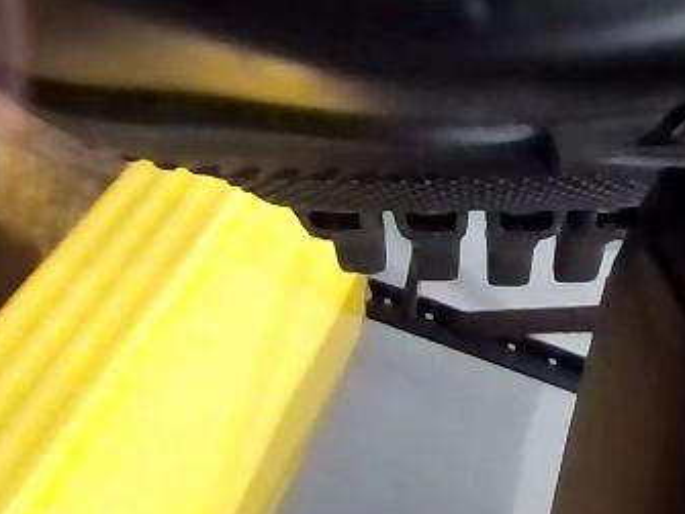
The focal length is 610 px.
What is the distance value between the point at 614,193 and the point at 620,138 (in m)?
0.018

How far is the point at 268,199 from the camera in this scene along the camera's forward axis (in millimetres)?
88

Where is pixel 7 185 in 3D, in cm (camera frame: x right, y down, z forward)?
(-21.3, -4.3, 46.5)

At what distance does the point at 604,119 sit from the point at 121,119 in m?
0.044

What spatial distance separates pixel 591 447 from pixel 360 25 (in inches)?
1.90

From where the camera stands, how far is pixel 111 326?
9.73 inches

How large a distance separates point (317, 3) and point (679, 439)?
0.046 metres

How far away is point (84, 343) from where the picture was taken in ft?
0.799

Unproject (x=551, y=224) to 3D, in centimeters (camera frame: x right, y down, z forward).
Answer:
(3.6, -0.6, 10.3)

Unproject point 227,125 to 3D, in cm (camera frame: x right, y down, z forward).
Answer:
(-1.0, -1.2, 6.3)

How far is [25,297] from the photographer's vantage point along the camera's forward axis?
257 mm

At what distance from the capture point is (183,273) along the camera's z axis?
25.9cm

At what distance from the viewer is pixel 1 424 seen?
22.9 cm

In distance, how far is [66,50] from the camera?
0.059 metres

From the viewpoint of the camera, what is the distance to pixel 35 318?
250 mm

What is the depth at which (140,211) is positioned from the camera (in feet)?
0.896

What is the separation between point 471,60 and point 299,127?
0.060ft
